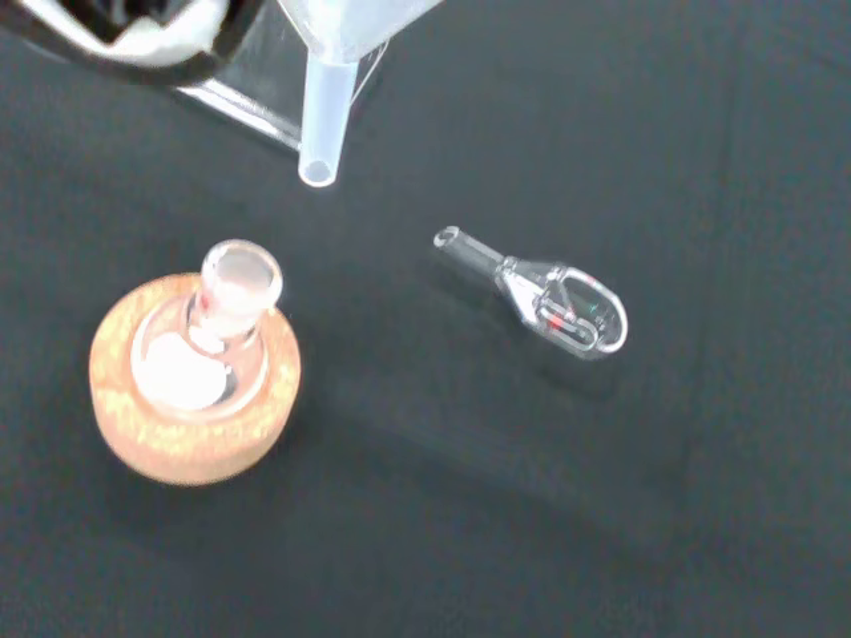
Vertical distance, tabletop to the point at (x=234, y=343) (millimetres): 51
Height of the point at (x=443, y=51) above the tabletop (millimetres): 0
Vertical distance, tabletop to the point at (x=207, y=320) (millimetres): 71
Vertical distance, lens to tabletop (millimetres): 330
